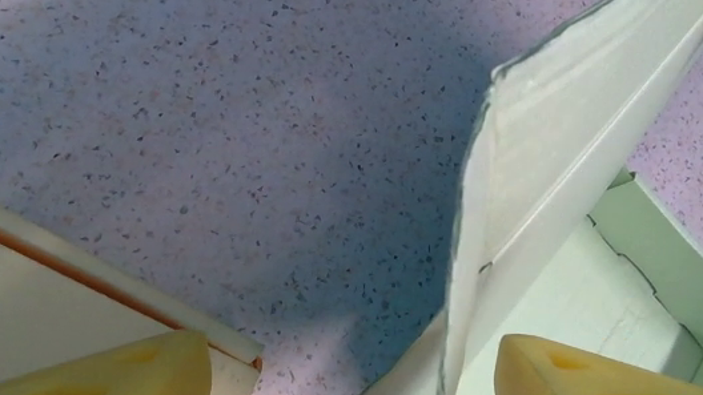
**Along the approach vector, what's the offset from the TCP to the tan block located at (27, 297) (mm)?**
40 mm

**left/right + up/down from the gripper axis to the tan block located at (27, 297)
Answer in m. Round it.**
0.09 m left and 0.02 m down

